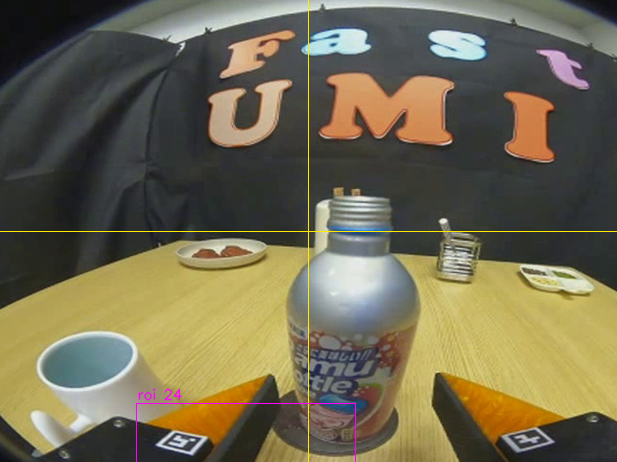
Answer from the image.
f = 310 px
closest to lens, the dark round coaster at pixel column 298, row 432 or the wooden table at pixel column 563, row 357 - the dark round coaster
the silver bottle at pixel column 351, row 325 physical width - 2.6 in
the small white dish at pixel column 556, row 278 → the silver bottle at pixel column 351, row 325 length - 23.9 in
